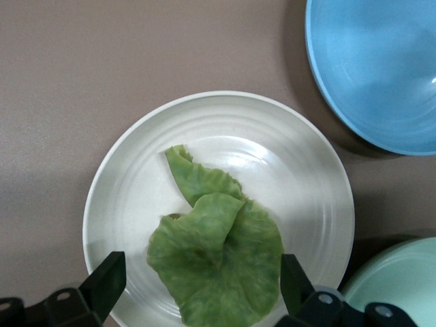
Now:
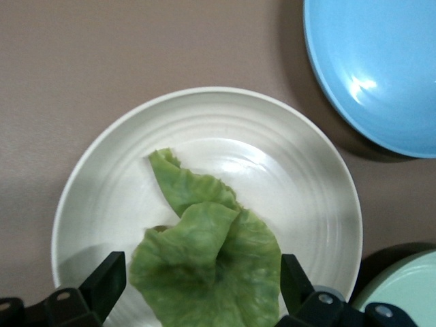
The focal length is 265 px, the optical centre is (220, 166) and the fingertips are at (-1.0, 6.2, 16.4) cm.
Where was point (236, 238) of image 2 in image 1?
[242, 225]
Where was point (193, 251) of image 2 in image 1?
[203, 236]
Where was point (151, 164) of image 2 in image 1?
[167, 159]
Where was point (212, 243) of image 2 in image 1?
[220, 229]
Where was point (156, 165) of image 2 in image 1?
[171, 160]
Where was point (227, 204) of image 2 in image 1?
[234, 195]
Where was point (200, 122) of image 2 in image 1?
[210, 121]
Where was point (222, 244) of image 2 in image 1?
[229, 230]
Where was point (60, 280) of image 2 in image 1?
[89, 259]
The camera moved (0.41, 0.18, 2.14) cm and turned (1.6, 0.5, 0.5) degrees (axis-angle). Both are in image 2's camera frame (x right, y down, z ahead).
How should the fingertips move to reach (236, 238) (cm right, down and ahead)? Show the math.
Match in image 1: (242, 225)
Lens distortion: small
Corrected for the turn = (242, 225) rotated by (-1.6, -0.5, -0.5) degrees = (240, 233)
Parallax in y = 233 - 238 = -5 px, too small to triangulate
Depth by eye ≈ 17.8 cm
Right of the camera = (x - centre x) × depth / focal length = (236 - 220) × 17.8 / 265 = 1.1 cm
Down from the camera = (y - centre y) × depth / focal length = (238 - 166) × 17.8 / 265 = 4.8 cm
From the fingertips = (right, down, depth) - fingertips = (1.1, 4.8, 17.8) - (-1.0, 6.2, 16.4) = (2.1, -1.4, 1.4) cm
Would the fingertips close on that exact spot? maybe
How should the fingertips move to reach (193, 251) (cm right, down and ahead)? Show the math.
Match in image 1: (203, 236)
Lens distortion: small
Corrected for the turn = (203, 236) rotated by (-1.6, -0.5, -0.5) degrees = (201, 244)
Parallax in x = 201 - 193 = 8 px, too small to triangulate
Depth by eye ≈ 16.5 cm
Right of the camera = (x - centre x) × depth / focal length = (193 - 220) × 16.5 / 265 = -1.7 cm
Down from the camera = (y - centre y) × depth / focal length = (251 - 166) × 16.5 / 265 = 5.3 cm
From the fingertips = (right, down, depth) - fingertips = (-1.7, 5.3, 16.5) - (-1.0, 6.2, 16.4) = (-0.7, -0.9, 0.1) cm
Would the fingertips close on that exact spot? yes
